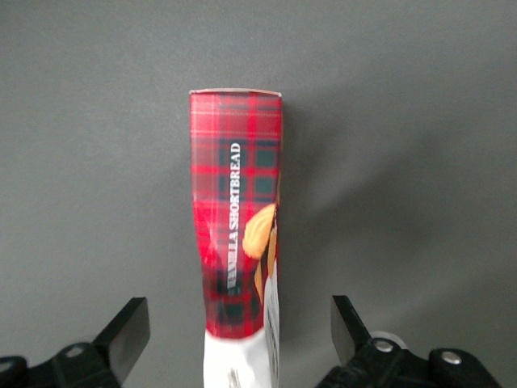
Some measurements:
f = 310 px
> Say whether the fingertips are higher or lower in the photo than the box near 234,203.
The fingertips are lower in the photo.
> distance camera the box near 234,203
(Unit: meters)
Depth: 0.135 metres.
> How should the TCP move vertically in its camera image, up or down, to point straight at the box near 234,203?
Up, in its own frame.
